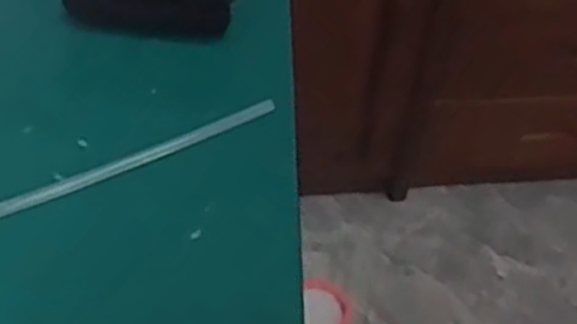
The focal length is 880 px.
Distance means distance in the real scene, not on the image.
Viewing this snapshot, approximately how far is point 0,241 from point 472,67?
824mm

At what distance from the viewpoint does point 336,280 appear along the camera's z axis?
1397 millimetres

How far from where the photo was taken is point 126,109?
574 millimetres

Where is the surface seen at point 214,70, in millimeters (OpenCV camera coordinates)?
(-49, -61, 589)

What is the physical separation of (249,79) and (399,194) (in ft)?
2.860

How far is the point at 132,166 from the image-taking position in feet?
1.762

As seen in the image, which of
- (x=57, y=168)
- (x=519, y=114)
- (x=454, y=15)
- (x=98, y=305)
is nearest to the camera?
(x=98, y=305)

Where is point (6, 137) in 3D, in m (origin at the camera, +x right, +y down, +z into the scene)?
(-0.175, -0.015, 0.559)

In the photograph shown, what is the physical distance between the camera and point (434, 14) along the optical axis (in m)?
1.115

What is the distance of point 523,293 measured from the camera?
4.363 feet

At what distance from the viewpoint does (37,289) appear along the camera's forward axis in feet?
1.617

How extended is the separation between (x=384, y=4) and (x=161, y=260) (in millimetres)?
679

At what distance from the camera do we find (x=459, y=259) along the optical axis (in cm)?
135.7

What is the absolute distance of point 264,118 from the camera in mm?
552

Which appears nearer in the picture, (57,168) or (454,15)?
(57,168)

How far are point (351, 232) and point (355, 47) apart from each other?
0.363 meters

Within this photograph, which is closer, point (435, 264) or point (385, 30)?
point (385, 30)

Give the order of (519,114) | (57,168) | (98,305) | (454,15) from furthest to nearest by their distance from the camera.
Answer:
(519,114), (454,15), (57,168), (98,305)

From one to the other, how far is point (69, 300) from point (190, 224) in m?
0.079

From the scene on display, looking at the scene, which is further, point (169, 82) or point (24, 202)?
point (169, 82)

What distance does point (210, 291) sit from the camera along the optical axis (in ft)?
1.638

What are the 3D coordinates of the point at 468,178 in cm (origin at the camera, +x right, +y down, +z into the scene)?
(29.4, 2.8, 142.5)

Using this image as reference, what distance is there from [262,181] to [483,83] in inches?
29.94
